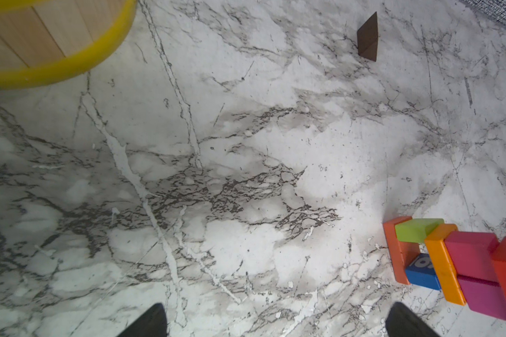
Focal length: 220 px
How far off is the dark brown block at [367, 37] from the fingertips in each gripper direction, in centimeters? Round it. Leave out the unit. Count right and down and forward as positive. 10, -12, 22
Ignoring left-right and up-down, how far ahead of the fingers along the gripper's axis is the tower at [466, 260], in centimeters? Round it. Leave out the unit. 7
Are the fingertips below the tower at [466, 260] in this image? yes
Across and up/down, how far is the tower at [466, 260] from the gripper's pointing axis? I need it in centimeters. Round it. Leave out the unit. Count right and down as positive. 15, 4
